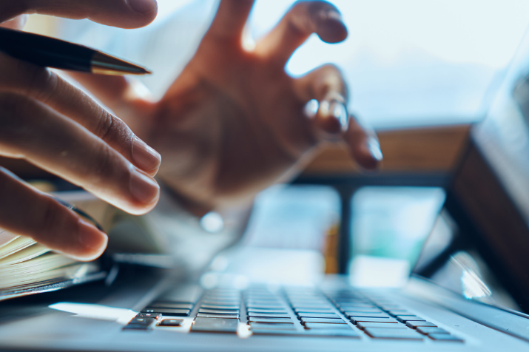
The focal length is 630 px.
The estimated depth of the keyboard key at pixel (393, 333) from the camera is 7.9 inches.
